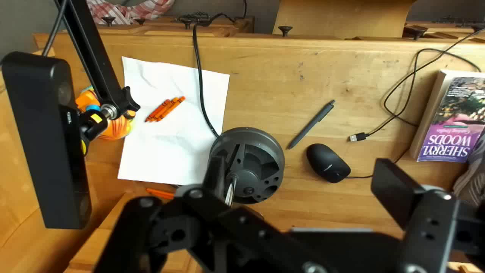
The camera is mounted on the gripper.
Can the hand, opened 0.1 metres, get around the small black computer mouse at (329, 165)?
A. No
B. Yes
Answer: B
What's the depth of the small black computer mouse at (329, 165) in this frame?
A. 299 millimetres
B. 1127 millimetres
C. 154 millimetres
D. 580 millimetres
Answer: D
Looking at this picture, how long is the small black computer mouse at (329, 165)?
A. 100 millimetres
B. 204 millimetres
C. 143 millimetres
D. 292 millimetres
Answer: A
